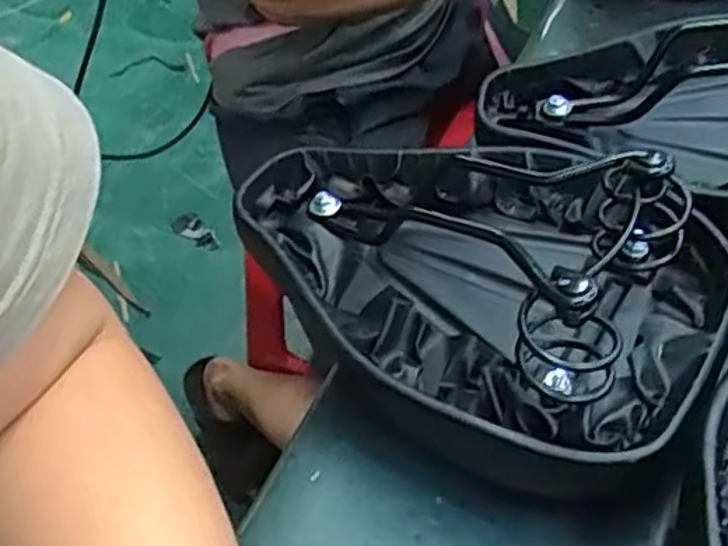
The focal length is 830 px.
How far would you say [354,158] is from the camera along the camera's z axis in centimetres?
49.3

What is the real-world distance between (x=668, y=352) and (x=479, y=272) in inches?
4.03

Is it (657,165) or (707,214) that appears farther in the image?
(707,214)

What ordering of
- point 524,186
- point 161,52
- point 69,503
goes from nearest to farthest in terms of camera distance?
point 69,503 < point 524,186 < point 161,52

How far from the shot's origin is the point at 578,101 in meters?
0.530

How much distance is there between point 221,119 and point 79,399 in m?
0.639

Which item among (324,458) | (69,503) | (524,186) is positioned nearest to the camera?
(69,503)

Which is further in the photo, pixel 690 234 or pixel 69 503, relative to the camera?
pixel 690 234

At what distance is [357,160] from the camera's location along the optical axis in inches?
19.29

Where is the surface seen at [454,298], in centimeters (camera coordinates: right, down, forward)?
(4.7, 1.3, 43.1)

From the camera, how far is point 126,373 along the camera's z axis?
339mm

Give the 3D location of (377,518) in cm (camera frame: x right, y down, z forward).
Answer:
(0.6, 11.9, 40.2)

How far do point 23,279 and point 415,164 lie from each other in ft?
0.835

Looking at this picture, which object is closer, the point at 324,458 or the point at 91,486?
the point at 91,486

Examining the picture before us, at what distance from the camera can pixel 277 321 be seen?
113.7cm

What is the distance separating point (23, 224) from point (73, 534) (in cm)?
10.8

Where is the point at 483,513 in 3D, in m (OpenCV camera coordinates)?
(0.058, 0.116, 0.402)

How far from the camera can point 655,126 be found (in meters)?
0.519

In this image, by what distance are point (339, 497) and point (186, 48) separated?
1842 mm

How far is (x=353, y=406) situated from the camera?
42.6 centimetres

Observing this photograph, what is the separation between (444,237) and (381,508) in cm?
14.9

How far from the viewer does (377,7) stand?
0.734 m

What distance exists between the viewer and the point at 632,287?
427mm
